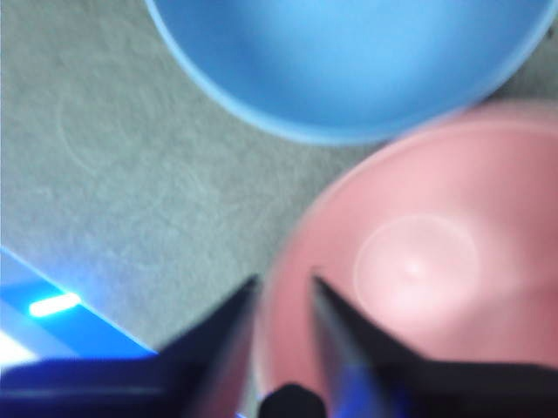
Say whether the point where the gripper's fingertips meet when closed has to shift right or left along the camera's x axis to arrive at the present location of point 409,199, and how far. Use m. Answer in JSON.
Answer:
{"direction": "right", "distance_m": 0.055}

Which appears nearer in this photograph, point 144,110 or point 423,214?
point 423,214

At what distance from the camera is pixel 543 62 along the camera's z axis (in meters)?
0.184

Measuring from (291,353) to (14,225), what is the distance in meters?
0.183

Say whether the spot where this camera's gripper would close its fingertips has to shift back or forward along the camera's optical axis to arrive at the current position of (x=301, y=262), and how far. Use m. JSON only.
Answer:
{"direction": "forward", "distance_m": 0.035}

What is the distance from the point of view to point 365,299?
185 mm

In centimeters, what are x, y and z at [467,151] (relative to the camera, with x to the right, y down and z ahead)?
(7.3, -2.2, 15.9)

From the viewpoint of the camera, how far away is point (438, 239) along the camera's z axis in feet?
0.592

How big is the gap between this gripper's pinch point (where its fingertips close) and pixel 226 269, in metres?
0.085

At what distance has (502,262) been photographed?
0.582 feet

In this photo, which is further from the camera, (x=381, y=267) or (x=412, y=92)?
(x=381, y=267)

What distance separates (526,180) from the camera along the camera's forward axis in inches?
6.31

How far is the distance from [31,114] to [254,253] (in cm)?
14.5

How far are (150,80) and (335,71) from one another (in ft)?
0.327

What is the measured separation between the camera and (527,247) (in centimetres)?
17.2

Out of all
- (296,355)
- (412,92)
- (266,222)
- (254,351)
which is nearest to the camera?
(254,351)

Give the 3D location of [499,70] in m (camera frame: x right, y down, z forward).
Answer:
(0.071, -0.046, 0.131)

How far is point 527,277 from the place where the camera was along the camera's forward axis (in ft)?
0.571

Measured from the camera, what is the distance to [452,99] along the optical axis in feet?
0.447

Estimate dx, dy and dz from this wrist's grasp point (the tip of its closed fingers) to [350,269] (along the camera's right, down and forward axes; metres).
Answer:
(0.030, 0.003, 0.049)

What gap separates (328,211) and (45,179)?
0.160 meters

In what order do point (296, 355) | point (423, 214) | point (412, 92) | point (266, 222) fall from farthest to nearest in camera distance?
1. point (266, 222)
2. point (423, 214)
3. point (412, 92)
4. point (296, 355)

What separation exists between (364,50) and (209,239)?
123 mm

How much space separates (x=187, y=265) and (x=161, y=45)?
0.387 feet

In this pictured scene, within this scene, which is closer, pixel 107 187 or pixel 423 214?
pixel 423 214

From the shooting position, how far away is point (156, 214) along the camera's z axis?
0.214 metres

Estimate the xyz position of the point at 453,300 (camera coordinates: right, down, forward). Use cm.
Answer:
(7.7, 4.2, 18.1)
